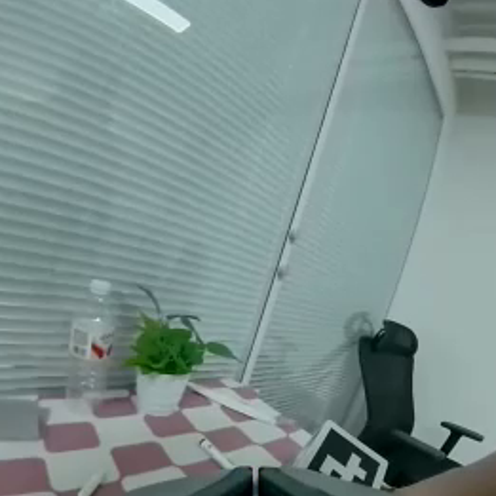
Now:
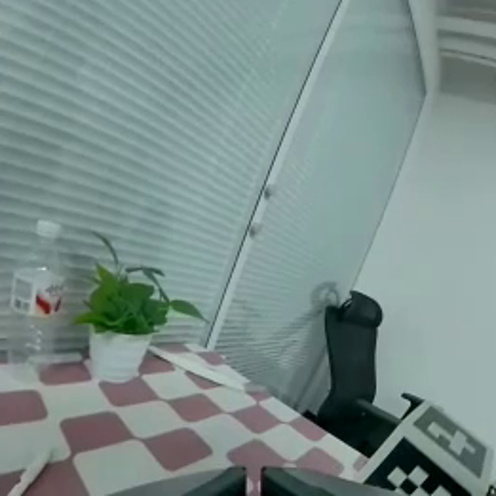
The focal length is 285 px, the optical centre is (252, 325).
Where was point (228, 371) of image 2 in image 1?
[261, 405]
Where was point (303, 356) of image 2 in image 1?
[339, 387]
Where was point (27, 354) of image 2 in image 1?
[82, 391]
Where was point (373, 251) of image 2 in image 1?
[404, 279]
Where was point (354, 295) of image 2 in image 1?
[387, 324]
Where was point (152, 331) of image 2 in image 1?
[191, 370]
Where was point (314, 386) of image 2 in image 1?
[351, 418]
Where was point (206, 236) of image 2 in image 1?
[237, 281]
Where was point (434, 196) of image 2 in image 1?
[461, 219]
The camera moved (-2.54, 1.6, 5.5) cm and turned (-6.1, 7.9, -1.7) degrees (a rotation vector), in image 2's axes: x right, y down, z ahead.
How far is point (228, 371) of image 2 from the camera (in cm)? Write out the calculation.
In image 1: (261, 405)
Lens distortion: small
Corrected for the turn = (261, 405) rotated by (6.1, -7.9, 1.7) degrees = (220, 373)
Shift in x = 220 - 228 = -8 px, too small to triangulate
Depth by eye: about 65.1 cm
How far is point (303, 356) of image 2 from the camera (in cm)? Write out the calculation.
In image 1: (339, 387)
Lens distortion: small
Corrected for the turn = (339, 387) rotated by (6.1, -7.9, 1.7) degrees = (295, 356)
Shift in x = 295 - 303 = -8 px, too small to triangulate
Depth by eye: about 155.0 cm
